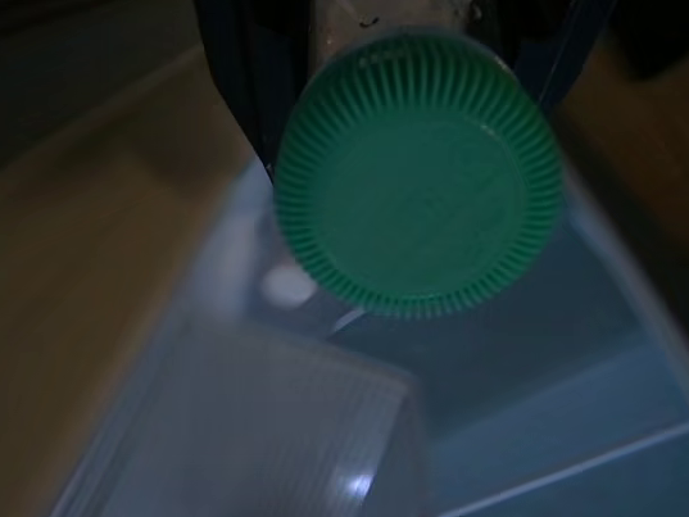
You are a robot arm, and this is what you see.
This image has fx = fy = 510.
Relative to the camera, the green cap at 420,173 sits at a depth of 6.3 centimeters.
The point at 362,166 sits 6.3 centimeters from the camera.
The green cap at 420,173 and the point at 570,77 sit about 3.1 centimeters from each other.
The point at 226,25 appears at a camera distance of 6.9 centimeters.
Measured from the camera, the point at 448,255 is 6.9 centimeters away.
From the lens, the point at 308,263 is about 7.0 centimeters away.
